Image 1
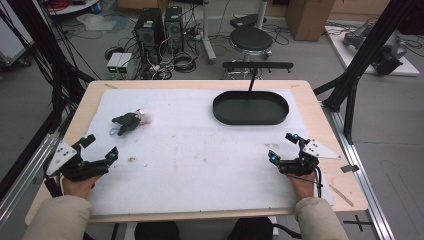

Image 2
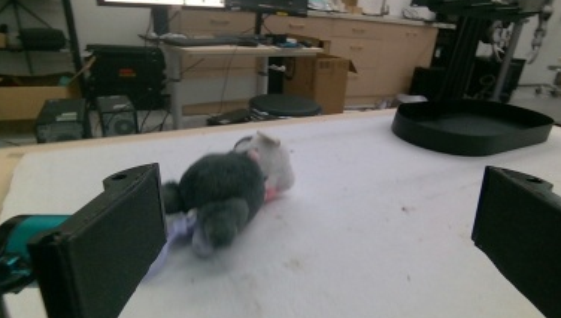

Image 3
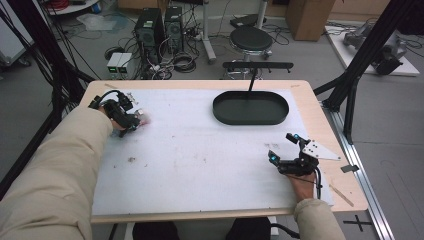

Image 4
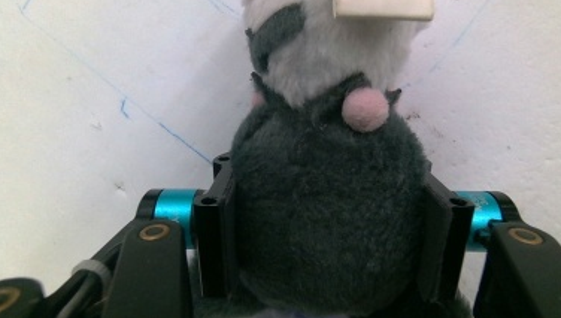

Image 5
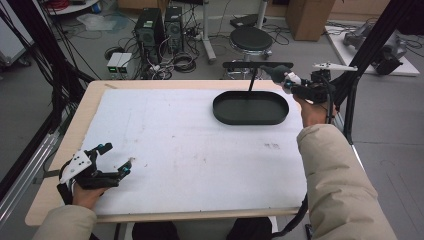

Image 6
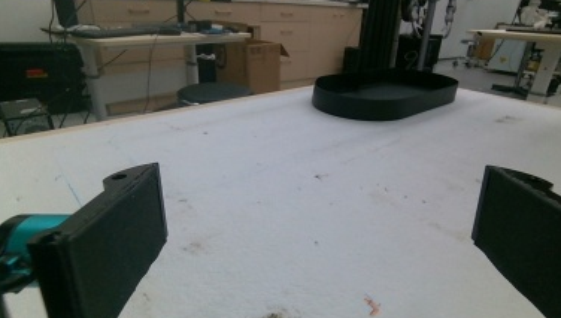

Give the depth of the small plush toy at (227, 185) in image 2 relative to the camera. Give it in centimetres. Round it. 22 centimetres
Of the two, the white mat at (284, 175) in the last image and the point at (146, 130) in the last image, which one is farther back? the point at (146, 130) in the last image
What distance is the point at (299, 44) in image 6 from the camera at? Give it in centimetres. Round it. 304 centimetres
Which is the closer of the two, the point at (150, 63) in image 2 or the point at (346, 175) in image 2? the point at (346, 175) in image 2
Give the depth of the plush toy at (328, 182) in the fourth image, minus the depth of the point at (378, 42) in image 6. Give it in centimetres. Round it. -102 centimetres
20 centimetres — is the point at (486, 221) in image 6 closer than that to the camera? yes
